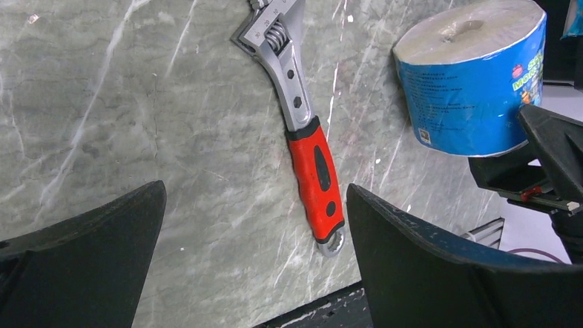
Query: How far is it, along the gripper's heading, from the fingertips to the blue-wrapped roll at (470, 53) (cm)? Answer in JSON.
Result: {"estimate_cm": 13.6}
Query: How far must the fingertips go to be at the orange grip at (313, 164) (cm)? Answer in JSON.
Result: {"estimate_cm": 10.2}
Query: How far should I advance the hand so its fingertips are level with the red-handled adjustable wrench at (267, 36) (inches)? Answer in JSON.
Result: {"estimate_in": 3.9}
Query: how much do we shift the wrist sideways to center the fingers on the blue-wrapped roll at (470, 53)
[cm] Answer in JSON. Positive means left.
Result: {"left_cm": -16.3}
